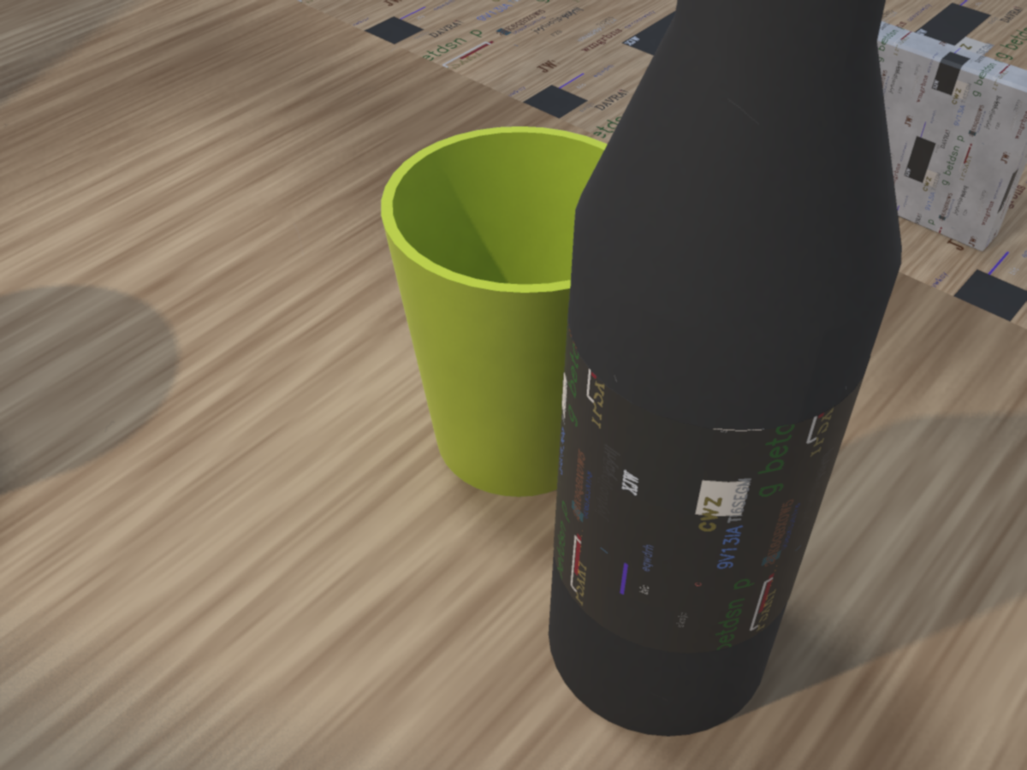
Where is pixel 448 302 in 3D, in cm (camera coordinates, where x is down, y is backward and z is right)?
(-2.1, -26.9, -1.6)

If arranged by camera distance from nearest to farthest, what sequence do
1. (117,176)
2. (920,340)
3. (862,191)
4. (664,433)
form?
(862,191) < (664,433) < (920,340) < (117,176)

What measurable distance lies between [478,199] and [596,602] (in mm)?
131

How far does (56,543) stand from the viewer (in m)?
0.316

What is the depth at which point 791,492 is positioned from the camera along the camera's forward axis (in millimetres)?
212

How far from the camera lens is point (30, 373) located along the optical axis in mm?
367

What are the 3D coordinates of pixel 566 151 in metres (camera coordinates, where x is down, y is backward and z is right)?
(-0.067, -0.311, 0.015)

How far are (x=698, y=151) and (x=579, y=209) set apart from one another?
34mm

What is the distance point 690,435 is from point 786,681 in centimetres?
12.1

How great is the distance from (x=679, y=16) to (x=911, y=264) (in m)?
1.488

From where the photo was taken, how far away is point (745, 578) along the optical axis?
229 millimetres

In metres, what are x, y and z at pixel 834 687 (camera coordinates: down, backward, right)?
(0.080, -0.286, 0.085)

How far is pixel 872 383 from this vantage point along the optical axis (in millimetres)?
368

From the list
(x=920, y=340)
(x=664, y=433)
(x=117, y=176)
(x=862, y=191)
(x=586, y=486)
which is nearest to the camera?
(x=862, y=191)

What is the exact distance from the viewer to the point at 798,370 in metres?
0.186

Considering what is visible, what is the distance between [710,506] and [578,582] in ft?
0.171

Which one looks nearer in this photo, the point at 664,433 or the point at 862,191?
the point at 862,191

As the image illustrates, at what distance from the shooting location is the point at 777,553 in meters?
0.227

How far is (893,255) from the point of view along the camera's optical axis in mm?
186

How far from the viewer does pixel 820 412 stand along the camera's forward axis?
197mm

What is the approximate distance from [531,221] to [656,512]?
137mm

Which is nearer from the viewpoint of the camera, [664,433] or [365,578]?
[664,433]

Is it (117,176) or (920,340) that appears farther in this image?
(117,176)
